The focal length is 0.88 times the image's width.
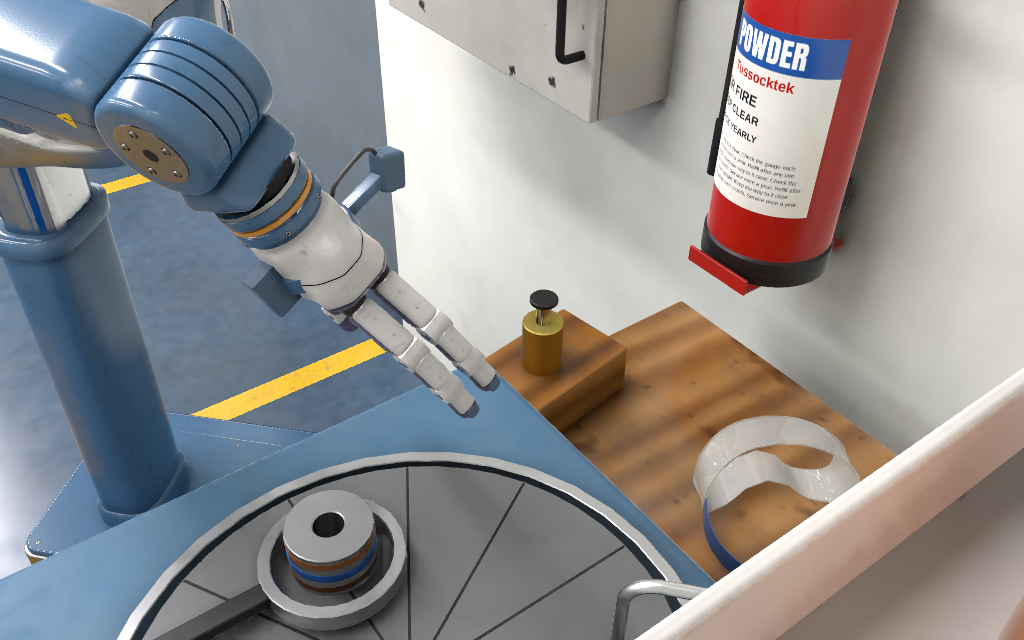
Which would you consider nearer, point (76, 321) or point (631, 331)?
point (631, 331)

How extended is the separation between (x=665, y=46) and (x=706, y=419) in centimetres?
52.4

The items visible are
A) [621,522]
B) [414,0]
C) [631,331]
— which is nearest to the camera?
[621,522]

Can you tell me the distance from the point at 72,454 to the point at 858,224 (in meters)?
1.815

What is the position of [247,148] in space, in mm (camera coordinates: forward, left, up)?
(502, 147, 95)

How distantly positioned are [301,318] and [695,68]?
1568mm

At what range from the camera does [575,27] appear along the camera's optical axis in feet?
3.804

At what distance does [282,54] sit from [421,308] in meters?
2.179

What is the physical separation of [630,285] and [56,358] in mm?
907

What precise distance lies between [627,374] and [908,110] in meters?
0.422

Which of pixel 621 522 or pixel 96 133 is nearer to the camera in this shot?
pixel 96 133

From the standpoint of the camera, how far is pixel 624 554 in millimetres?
661

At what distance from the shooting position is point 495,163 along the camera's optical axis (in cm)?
173.7

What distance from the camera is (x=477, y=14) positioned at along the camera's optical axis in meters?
1.334

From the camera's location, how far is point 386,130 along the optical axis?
2086 millimetres

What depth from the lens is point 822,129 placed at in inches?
36.08

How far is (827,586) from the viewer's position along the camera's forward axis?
0.079 metres

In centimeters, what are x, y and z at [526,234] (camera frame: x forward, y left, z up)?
(173.9, -2.8, 16.5)

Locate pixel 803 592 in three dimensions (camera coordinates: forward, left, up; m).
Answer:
(0.076, -0.024, -0.023)

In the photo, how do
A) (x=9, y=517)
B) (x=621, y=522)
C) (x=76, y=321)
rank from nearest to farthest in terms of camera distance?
(x=621, y=522)
(x=76, y=321)
(x=9, y=517)

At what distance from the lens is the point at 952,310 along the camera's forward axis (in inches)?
40.36

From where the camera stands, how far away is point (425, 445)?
78.4 centimetres

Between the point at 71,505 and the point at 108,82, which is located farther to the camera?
the point at 71,505
